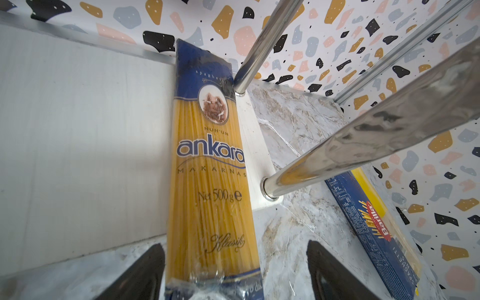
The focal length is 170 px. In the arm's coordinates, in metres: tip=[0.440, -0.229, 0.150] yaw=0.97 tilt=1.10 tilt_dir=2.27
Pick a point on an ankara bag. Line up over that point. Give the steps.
Ankara bag: pixel (207, 169)
Where the gripper would land: (208, 260)
Offset right in the picture ~ -0.008 m
Offset up in the picture ~ 0.070 m
Picture right, in the arm's axes = (cos(yaw), sin(yaw)) = (cos(0.97), sin(0.97)) = (0.565, 0.825)
Picture up, in the arm's axes = (-sin(yaw), cos(yaw)) = (-0.825, 0.565)
Move = offset right * picture right + offset up * picture up = -0.008 * (0.565, 0.825) + 0.070 * (-0.825, 0.565) = (-0.062, 0.033) m
New position = tip + move = (0.440, -0.229) + (-0.062, 0.033) = (0.378, -0.196) m
Distance to move = sqrt((-0.062)**2 + 0.033**2) = 0.070 m
Lined up already (within 0.02 m)? 0.070 >= 0.02, so no
